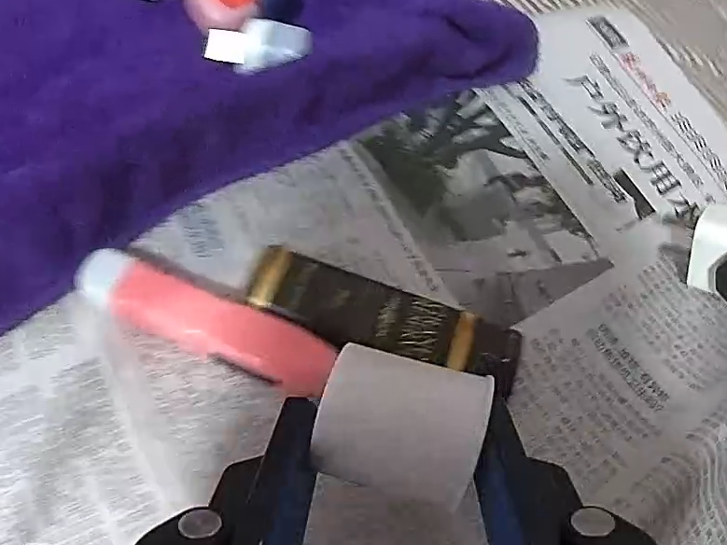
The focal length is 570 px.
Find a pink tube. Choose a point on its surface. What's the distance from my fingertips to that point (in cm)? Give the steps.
Where the fingertips would meet: at (391, 417), depth ≈ 13.1 cm
Pink tube: at (207, 317), depth ≈ 14.5 cm
Ahead = object depth - fingertip depth = 14.5 - 13.1 = 1.4 cm
Right of the fingertips ≈ -4.9 cm
Down from the fingertips ≈ -2.2 cm
Total distance = sqrt(ahead^2 + right^2 + down^2) = sqrt(1.4^2 + (-4.9)^2 + (-2.2)^2) = 5.6 cm
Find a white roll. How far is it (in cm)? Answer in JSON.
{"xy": [400, 429], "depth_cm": 10.7}
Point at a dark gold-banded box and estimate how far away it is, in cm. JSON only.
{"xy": [384, 322], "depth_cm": 15.5}
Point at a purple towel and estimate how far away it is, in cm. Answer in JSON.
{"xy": [30, 126], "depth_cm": 17.3}
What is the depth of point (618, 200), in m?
0.206
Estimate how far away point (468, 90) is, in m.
0.221
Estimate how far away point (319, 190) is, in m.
0.184
